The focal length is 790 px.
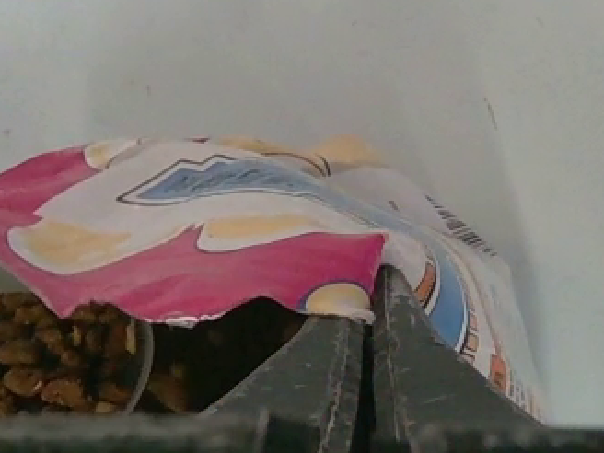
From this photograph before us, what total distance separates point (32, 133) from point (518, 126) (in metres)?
0.338

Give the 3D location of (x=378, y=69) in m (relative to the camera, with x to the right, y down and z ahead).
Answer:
(0.054, -0.109, 0.545)

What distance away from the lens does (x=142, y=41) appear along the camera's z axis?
1.954ft

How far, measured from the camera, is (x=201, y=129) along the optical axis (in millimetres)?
550

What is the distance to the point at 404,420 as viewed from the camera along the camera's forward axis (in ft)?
0.259

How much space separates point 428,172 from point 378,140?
4.1 cm

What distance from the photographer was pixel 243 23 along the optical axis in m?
0.586

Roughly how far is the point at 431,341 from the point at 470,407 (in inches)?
0.90

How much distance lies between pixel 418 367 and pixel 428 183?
1.338 feet

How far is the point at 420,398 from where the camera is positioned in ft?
0.281

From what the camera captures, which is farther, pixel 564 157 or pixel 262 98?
pixel 262 98

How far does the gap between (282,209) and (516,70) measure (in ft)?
1.316

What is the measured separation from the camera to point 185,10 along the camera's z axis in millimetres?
604

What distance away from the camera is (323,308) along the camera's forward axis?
0.400ft

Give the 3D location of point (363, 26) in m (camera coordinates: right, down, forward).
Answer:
(0.045, -0.144, 0.564)

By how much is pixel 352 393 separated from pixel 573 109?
1.489 feet

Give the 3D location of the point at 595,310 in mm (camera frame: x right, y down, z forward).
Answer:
(167, 48, 439)

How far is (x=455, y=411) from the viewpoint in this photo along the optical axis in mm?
82

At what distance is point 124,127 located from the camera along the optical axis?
1.848 feet
